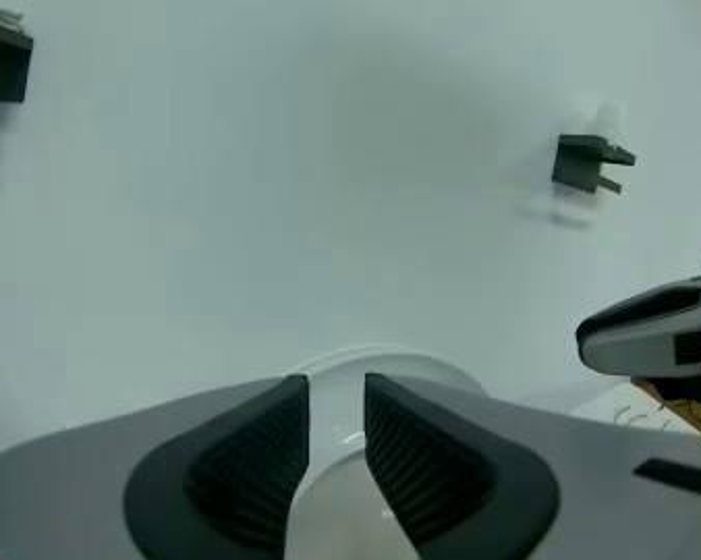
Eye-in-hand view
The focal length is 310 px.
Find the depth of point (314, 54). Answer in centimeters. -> 37.6
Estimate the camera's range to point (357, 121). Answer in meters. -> 0.432
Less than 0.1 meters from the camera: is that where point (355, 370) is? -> No.
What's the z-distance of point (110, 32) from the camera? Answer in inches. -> 11.2
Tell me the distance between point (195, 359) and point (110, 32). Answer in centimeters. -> 53.8
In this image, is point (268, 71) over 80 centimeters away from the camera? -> No.
